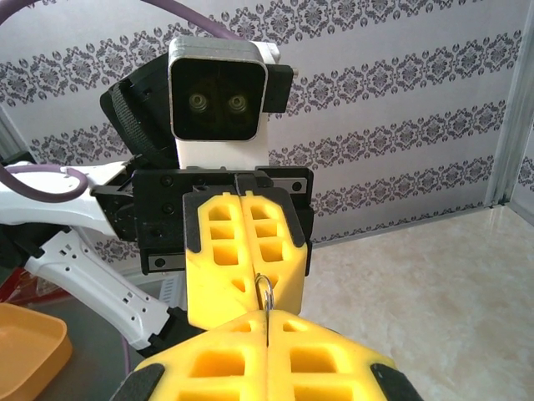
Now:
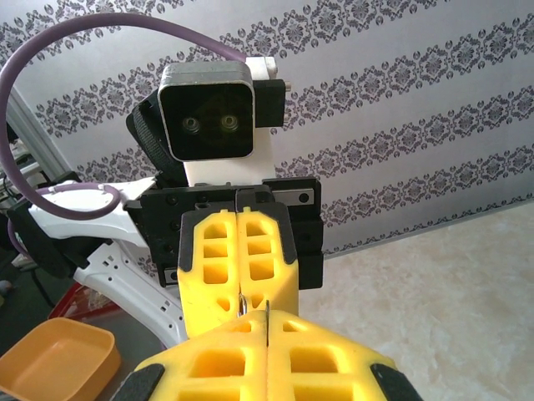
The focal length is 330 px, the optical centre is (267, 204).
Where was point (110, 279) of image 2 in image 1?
[67, 269]
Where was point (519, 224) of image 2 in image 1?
[471, 230]
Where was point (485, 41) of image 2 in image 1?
[457, 55]
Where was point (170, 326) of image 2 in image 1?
[133, 318]
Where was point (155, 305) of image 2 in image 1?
[117, 296]
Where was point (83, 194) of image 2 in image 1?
[43, 176]
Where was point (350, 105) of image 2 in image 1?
[327, 103]
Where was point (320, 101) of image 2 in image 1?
[299, 96]
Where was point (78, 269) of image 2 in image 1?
[31, 258]
